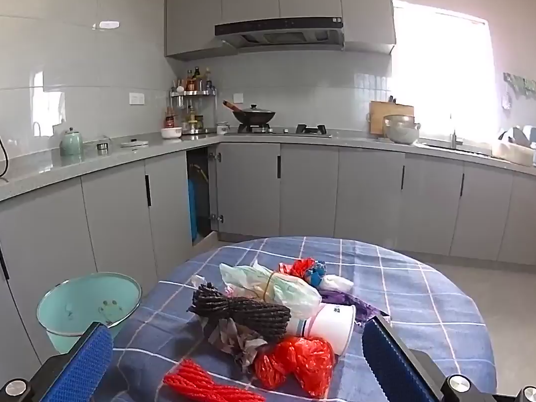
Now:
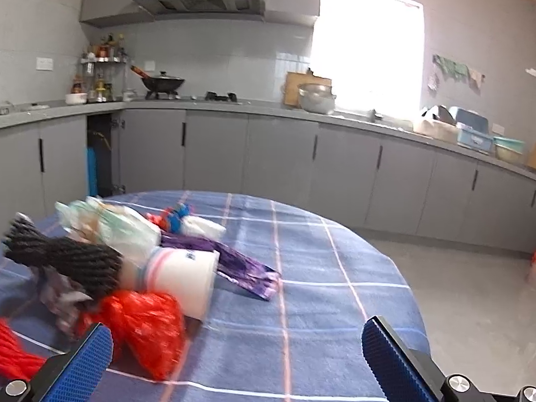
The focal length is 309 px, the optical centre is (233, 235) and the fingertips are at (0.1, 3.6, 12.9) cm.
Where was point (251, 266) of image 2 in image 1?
[371, 311]
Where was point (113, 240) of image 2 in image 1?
[287, 301]
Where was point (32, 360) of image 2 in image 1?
[231, 390]
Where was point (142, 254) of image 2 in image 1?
[307, 311]
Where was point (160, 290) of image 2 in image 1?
[315, 335]
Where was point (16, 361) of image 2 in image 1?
[216, 391]
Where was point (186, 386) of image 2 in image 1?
[335, 401]
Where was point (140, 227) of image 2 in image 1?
[304, 291]
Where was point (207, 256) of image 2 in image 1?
[349, 310]
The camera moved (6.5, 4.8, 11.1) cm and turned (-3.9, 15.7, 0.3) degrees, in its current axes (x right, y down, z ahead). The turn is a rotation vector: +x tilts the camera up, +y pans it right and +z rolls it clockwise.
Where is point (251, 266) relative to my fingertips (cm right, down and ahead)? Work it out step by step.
Match in image 1: (371, 311)
Lens distortion: too large to triangulate
Depth by eye ~ 36.3 cm
Right of the camera = (x - centre x) * depth / focal length = (251 - 233) * 36.3 / 309 = 2.1 cm
Down from the camera = (y - centre y) * depth / focal length = (266 - 235) * 36.3 / 309 = 3.6 cm
Offset = (right, down, depth) - fingertips = (2.1, 3.6, 36.3) - (0.1, 3.6, 12.9) = (2.0, 0.0, 23.4) cm
Between the fingers? no
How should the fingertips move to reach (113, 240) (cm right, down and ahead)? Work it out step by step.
Match in image 1: (287, 301)
Lens distortion: too large to triangulate
Depth by eye ~ 24.2 cm
Right of the camera ~ -9.9 cm
Down from the camera ~ 0.4 cm
Offset = (right, down, depth) - fingertips = (-9.9, 0.4, 24.2) - (0.1, 3.6, 12.9) = (-10.0, -3.2, 11.3) cm
Between the fingers? no
